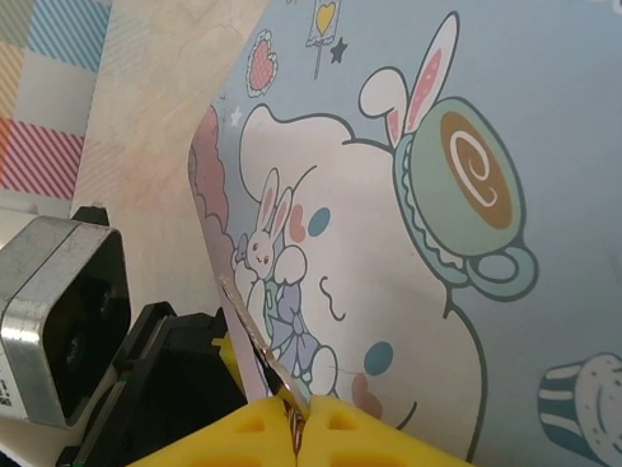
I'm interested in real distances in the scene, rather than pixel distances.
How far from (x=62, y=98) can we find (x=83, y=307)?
60.6 cm

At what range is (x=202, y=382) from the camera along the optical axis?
180mm

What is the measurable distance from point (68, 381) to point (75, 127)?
0.612 m

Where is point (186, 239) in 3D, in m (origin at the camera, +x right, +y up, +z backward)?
(-0.086, -0.004, -0.340)

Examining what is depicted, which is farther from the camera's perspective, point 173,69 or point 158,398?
point 173,69

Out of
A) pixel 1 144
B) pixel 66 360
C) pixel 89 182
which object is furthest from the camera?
pixel 1 144

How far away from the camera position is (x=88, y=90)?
25.75 inches

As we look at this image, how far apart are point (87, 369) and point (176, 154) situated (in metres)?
0.262

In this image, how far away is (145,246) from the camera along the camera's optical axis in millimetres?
395

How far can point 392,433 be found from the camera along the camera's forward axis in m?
0.076

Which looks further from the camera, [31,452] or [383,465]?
[31,452]

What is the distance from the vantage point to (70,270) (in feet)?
0.396

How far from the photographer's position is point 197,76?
0.362 meters

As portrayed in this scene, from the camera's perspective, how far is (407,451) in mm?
71

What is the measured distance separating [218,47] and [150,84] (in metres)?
0.124

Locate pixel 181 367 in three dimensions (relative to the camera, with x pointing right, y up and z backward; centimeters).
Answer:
(-4.7, -4.8, -17.8)

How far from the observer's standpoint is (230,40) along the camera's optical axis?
330mm
